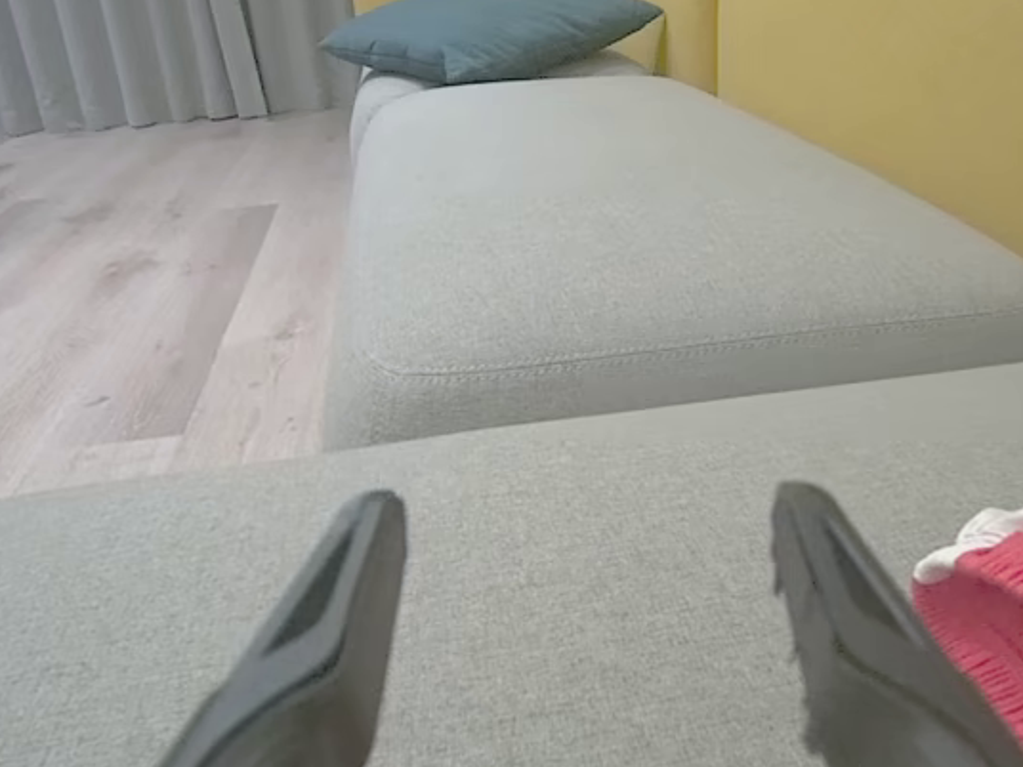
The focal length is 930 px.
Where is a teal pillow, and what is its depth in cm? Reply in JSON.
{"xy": [512, 25], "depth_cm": 161.3}
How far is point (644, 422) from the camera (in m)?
0.456
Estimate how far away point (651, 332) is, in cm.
63.6
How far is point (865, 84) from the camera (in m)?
1.053
